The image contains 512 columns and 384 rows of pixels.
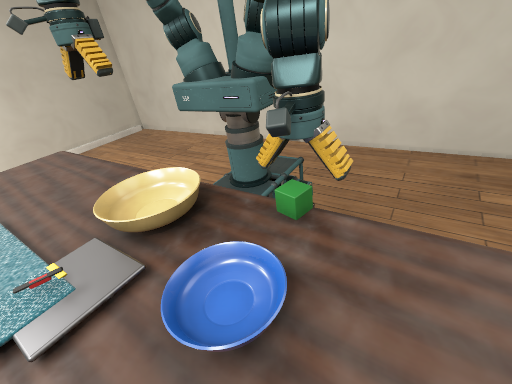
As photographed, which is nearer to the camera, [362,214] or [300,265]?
[300,265]

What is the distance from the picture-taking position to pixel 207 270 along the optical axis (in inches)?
12.10

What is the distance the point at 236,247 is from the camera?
0.313 meters

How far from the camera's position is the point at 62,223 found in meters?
0.480

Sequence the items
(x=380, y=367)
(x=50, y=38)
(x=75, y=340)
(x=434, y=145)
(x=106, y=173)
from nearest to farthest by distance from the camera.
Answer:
1. (x=380, y=367)
2. (x=75, y=340)
3. (x=106, y=173)
4. (x=434, y=145)
5. (x=50, y=38)

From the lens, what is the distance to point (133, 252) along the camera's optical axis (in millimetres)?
378

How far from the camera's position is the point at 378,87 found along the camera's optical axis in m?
2.181

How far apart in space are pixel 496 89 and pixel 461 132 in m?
0.347

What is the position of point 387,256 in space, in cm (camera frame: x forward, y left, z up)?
(30.7, -16.1, -7.9)

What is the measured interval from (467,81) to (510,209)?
3.291ft

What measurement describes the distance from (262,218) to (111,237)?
255mm

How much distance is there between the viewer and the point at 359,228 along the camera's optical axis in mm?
356

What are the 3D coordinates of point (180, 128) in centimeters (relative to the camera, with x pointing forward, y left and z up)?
(390.7, 117.8, 99.1)

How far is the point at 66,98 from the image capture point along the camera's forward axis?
11.304 feet

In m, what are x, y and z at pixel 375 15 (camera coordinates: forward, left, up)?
(1.953, -0.932, 1.377)

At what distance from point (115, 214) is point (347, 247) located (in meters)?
0.389

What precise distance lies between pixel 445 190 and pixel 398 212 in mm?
437

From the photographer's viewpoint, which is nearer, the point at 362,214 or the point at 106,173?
the point at 106,173

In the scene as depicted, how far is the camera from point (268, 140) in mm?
385

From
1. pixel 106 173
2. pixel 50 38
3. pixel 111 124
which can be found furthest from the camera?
pixel 111 124

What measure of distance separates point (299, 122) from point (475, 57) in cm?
224.7

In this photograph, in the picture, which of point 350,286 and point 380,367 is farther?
point 350,286

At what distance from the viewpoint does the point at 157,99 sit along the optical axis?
3.865m
